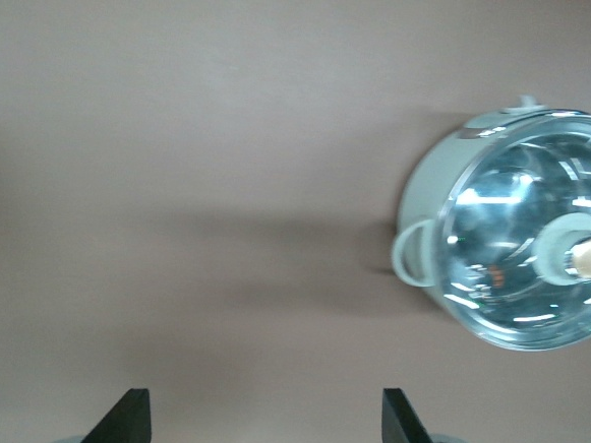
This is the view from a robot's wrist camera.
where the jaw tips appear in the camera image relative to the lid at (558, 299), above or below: Below.
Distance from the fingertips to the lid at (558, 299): 39.8 cm.
